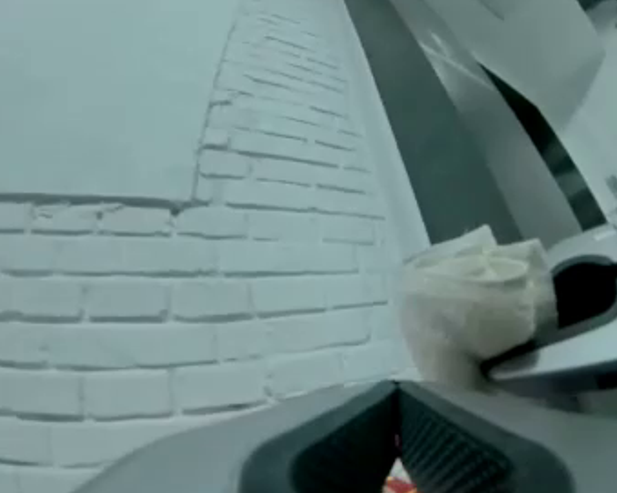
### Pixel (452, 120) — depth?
around 48.7 centimetres

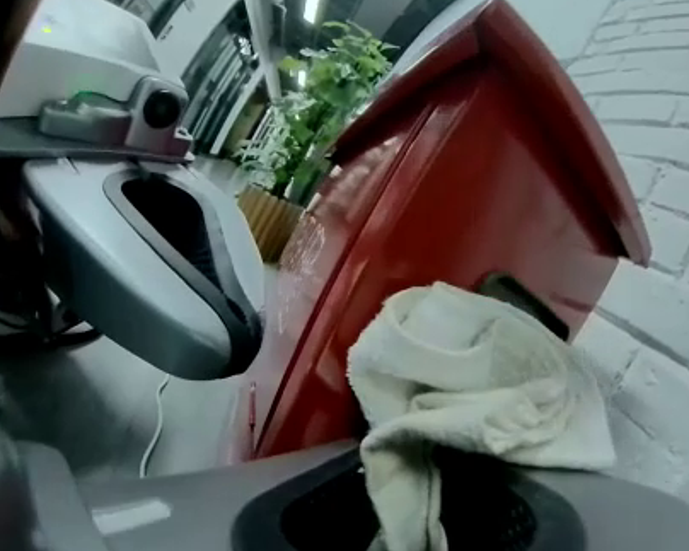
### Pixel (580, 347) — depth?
around 16.7 centimetres

